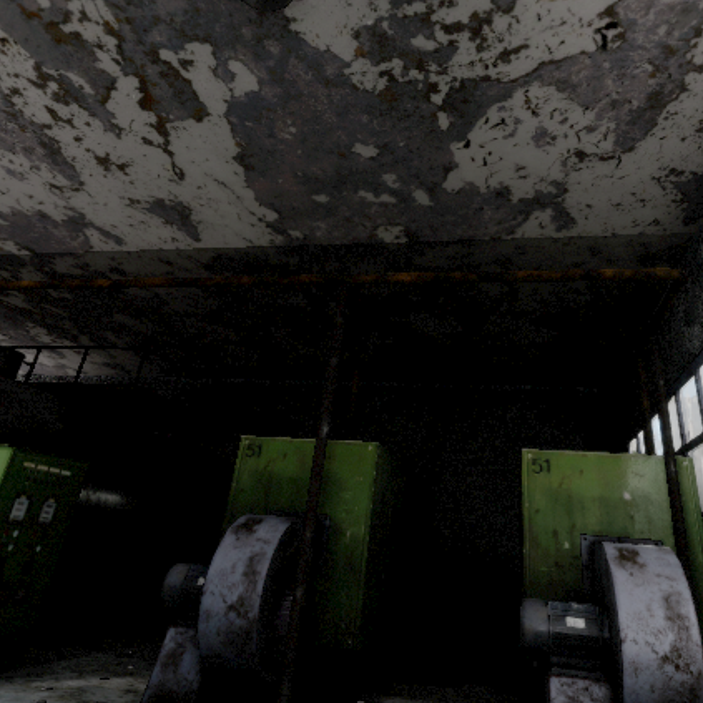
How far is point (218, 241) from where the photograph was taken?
10684 mm

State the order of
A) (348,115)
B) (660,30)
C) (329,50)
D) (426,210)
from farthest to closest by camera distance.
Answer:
(426,210)
(348,115)
(329,50)
(660,30)

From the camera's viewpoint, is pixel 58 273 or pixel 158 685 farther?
pixel 58 273

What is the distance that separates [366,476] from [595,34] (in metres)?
6.02

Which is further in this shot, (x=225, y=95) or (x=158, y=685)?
(x=225, y=95)

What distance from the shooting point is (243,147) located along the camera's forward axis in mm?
7856

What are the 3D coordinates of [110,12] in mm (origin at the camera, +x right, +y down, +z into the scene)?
(-2735, -3896, 5964)

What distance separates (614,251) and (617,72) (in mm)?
4158

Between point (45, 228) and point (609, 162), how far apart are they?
10562 millimetres

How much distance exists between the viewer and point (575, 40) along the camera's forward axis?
533cm

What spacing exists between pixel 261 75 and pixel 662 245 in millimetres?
7168

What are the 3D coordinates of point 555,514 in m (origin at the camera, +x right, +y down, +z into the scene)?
(2.52, 1.95, 6.53)

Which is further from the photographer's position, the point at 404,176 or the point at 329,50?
the point at 404,176

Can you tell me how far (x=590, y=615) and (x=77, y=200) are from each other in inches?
399

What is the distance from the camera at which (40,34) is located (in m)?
6.42

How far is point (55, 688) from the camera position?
22.1ft

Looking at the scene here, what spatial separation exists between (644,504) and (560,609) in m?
1.77

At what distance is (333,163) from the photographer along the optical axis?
26.0 ft

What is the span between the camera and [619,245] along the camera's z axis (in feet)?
29.3

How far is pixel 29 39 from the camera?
652 cm

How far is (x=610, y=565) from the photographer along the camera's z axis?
511 centimetres

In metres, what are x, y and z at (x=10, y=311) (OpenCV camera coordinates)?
(-9.54, -1.26, 16.04)

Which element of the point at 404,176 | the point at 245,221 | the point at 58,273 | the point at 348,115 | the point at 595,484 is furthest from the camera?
the point at 58,273
